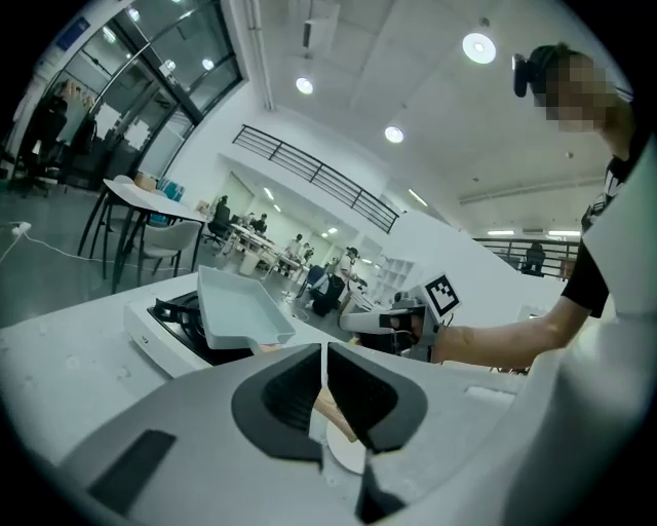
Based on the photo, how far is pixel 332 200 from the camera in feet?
15.025

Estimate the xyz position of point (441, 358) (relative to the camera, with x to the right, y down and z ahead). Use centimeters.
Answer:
(19.1, 15.7, 20.2)

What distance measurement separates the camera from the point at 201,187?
390.9 cm

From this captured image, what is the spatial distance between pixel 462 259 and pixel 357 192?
3.607 m

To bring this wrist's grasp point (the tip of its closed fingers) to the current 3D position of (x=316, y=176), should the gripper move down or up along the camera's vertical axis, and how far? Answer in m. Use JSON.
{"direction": "up", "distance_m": 2.801}

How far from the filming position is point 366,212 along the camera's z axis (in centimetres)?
481.2

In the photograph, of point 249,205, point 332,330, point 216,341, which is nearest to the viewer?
point 216,341

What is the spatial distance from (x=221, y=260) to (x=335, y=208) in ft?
11.233

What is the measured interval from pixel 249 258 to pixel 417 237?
12.612ft

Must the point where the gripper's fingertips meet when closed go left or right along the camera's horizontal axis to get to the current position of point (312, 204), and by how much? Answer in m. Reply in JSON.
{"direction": "left", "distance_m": 0.470}

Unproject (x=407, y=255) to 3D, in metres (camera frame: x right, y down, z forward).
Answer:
(1.965, -0.220, 3.589)

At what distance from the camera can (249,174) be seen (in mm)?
4557

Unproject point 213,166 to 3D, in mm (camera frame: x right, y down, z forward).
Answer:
(-3679, -3136, 3852)

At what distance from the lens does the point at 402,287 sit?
2952mm

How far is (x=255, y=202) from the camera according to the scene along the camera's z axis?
5.573 m

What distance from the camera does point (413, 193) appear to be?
509.9cm

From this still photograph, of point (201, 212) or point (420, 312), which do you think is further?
point (201, 212)

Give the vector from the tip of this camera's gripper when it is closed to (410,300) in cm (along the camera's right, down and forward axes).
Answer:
(12.0, 0.3, 11.1)

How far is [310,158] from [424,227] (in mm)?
3936

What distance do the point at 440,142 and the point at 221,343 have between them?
5.876 metres

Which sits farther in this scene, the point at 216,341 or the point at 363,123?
the point at 363,123

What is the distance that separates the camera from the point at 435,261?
8.809 feet

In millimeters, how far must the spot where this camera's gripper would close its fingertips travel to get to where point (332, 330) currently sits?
2848

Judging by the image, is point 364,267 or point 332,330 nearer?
point 332,330

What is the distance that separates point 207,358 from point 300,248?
4.798 meters

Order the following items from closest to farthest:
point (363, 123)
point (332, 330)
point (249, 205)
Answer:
point (332, 330)
point (363, 123)
point (249, 205)

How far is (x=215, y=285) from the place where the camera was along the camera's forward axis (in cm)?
30.2
